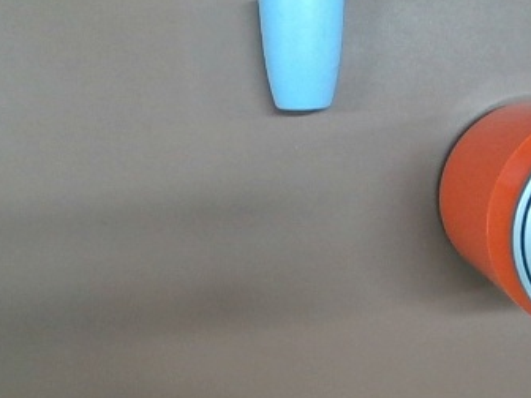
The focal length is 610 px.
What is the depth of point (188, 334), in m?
0.667
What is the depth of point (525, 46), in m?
0.596
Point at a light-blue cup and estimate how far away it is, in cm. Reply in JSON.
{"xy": [301, 16], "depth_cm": 52.2}
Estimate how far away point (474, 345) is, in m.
0.664
